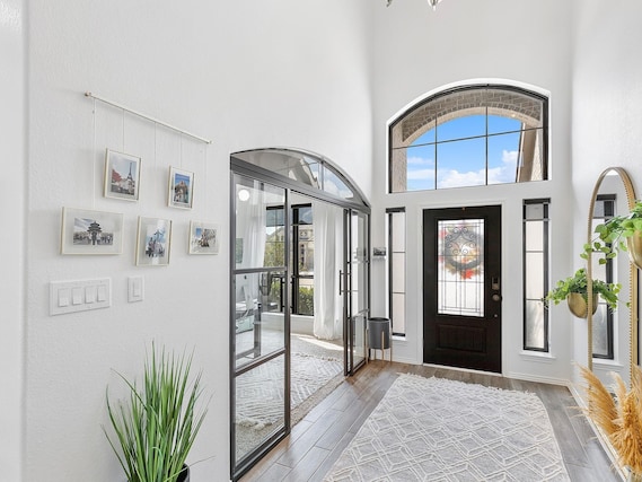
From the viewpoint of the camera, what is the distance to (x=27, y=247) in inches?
50.9

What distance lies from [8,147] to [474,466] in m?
3.20

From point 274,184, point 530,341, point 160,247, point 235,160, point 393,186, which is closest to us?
point 160,247

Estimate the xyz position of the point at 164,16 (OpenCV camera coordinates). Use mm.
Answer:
(-818, -1169, 1847)

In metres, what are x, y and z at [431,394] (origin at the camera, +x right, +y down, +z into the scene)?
(1.15, 1.61, 3.75)

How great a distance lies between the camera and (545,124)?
4.39 meters

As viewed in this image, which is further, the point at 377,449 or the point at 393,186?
the point at 393,186

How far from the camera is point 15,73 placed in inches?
51.0

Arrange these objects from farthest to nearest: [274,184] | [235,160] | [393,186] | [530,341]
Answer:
[393,186], [530,341], [274,184], [235,160]

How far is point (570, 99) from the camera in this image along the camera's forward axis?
412cm

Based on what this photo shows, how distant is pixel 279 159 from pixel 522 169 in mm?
3207

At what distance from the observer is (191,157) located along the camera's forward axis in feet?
6.65

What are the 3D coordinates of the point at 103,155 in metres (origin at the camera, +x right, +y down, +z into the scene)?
(-0.95, -0.38, 1.55)

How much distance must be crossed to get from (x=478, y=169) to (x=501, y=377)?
8.44 ft

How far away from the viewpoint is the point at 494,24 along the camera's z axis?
4502 mm

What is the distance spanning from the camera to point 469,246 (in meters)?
4.59

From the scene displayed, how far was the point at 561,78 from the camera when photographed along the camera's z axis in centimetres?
420

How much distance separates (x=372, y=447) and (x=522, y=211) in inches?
127

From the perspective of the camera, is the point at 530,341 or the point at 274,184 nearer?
the point at 274,184

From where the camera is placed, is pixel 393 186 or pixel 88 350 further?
pixel 393 186

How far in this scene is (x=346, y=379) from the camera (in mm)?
4192

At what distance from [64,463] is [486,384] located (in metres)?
4.01

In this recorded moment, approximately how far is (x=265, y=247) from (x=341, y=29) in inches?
111
